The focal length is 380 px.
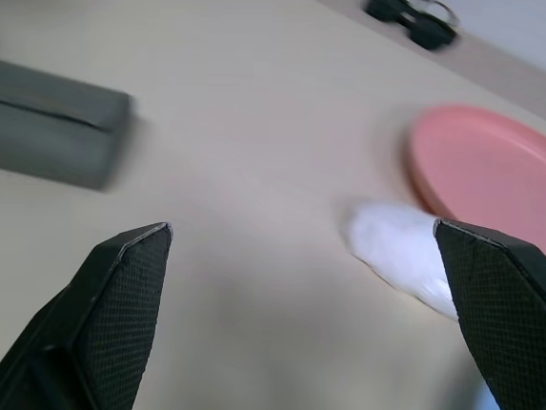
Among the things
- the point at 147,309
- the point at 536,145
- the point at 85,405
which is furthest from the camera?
the point at 536,145

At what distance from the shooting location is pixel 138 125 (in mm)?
247

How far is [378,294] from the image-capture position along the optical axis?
21.5 centimetres

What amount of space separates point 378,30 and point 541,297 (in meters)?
0.541

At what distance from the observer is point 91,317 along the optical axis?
0.195 feet

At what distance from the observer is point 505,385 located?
0.236ft

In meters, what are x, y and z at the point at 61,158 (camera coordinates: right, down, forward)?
(-0.104, -0.023, 0.182)

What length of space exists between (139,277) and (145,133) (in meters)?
0.184

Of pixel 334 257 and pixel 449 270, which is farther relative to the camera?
pixel 334 257

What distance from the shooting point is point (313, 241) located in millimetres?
227

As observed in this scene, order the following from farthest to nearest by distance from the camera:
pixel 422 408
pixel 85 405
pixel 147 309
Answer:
pixel 422 408 > pixel 147 309 > pixel 85 405

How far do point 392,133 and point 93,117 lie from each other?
0.802 feet

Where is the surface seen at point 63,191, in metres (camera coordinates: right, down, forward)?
(-0.113, -0.007, 0.199)

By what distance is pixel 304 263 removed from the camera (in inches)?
8.39

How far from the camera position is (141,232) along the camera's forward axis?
0.277ft

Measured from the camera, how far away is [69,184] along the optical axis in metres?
0.197

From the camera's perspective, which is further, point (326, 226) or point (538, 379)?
point (326, 226)

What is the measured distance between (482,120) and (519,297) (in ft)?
1.126

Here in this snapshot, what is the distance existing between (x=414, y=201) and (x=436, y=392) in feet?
0.449

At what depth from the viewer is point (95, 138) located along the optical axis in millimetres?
187

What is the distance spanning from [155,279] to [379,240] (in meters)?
0.159

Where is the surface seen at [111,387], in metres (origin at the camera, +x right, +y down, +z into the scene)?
(-0.029, 0.033, 0.065)

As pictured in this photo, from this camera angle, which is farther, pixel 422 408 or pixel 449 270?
pixel 422 408
